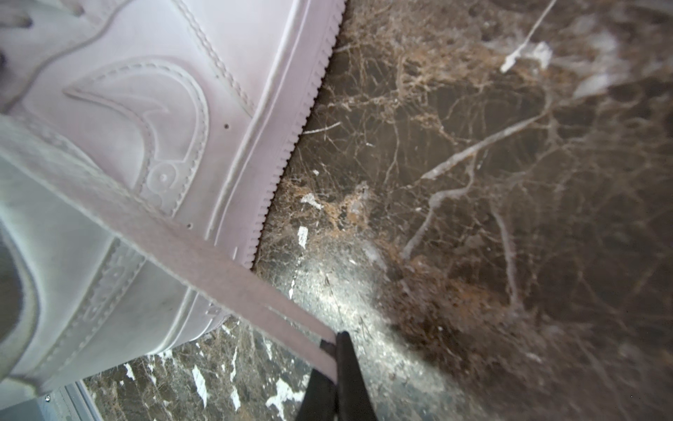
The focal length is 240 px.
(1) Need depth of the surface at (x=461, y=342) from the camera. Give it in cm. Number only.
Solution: 9.9
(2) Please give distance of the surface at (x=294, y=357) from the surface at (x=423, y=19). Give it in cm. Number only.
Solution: 17.4
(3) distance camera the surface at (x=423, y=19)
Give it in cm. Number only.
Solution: 10.3
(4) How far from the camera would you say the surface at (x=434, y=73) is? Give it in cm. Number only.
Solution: 10.1
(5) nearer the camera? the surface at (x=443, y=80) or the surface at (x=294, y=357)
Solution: surface at (x=443, y=80)
